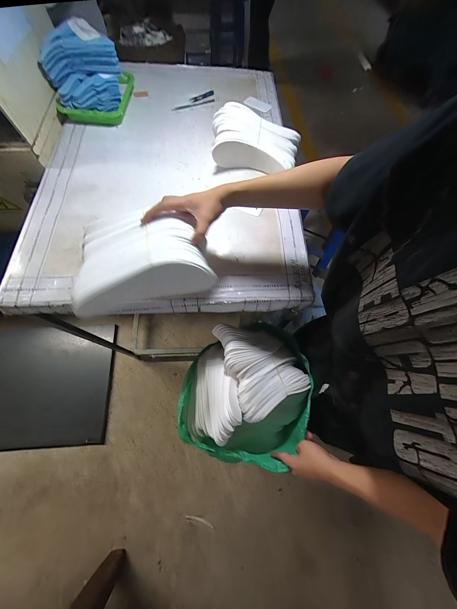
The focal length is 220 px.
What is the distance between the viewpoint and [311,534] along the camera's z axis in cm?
106.2

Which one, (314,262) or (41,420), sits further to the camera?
(314,262)

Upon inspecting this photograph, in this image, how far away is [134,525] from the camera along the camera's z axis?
105.1cm

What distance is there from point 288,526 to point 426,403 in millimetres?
1280

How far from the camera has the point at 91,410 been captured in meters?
1.229

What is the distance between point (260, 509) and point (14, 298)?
135.4 centimetres

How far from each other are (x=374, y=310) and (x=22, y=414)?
5.415 ft

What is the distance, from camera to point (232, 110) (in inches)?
24.27

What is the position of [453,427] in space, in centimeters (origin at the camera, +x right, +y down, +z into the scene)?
(21.5, 11.7, 21.2)

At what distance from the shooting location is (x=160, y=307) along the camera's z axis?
0.523 metres

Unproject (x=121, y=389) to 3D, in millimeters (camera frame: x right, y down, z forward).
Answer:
(-599, 475, 1258)

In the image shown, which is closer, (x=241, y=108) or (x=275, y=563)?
(x=241, y=108)

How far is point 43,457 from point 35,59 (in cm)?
161.0

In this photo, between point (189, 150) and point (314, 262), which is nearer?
point (189, 150)

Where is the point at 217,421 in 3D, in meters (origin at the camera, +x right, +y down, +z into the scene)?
(-0.026, 0.270, 0.516)

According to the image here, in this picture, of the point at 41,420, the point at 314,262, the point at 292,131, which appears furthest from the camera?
the point at 314,262

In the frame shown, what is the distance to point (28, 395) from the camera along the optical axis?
1.208 m

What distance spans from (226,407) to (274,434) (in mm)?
255

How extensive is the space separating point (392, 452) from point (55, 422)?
150.7cm

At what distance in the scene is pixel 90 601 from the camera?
2.705 feet

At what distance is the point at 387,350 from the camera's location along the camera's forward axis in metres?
0.288

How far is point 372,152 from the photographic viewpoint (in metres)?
0.320

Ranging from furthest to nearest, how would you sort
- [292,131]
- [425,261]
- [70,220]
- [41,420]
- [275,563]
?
1. [41,420]
2. [275,563]
3. [292,131]
4. [70,220]
5. [425,261]
